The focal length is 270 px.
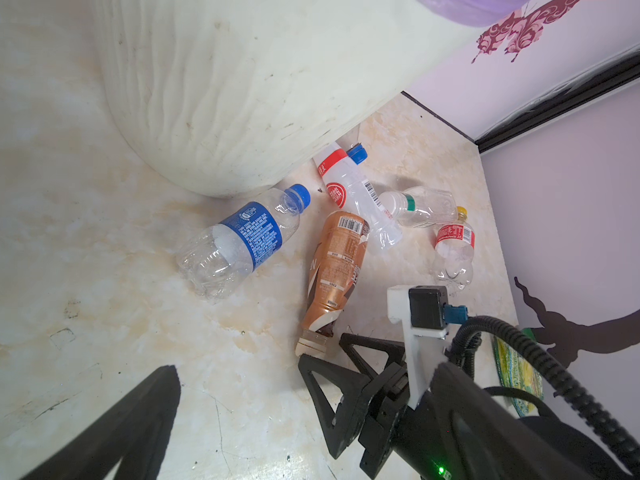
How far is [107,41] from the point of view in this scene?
0.162 metres

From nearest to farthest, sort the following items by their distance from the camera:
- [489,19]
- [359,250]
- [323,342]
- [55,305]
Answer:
1. [489,19]
2. [55,305]
3. [323,342]
4. [359,250]

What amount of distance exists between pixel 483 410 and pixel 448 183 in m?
0.626

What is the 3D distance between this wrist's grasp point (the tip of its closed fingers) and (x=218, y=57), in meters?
0.144

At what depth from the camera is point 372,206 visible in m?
0.364

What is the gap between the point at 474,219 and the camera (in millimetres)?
661

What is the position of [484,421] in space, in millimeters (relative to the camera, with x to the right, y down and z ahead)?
(43, 44, 75)

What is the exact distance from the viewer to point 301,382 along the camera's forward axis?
304mm

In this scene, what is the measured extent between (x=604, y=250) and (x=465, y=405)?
2.562 feet

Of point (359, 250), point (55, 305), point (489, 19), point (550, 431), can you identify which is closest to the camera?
point (489, 19)

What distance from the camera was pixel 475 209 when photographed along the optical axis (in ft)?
2.224

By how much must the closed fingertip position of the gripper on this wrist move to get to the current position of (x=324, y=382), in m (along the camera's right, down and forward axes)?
(0.011, 0.102, 0.213)

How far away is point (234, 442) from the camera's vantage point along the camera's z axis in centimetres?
25.1

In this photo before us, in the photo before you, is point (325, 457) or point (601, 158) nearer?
point (325, 457)

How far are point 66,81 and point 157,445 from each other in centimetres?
30.8

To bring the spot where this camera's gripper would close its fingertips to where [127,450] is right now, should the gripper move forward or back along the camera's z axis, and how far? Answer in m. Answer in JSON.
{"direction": "back", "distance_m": 0.024}

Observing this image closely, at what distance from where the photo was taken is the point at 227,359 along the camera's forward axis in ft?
0.860

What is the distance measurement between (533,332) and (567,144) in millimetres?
440

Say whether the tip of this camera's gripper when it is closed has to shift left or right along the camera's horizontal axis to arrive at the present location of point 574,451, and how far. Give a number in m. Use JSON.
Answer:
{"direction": "right", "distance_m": 0.137}

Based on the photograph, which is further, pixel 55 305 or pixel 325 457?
pixel 325 457

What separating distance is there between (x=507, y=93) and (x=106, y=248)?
0.890 metres

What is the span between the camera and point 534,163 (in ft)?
2.430

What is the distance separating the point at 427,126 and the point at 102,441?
0.713 m

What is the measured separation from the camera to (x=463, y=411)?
0.083 metres

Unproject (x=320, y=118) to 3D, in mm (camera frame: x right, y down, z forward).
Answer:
(0, -73, 170)

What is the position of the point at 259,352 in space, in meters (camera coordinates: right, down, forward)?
(-0.065, 0.110, 0.284)

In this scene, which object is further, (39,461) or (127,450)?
(39,461)
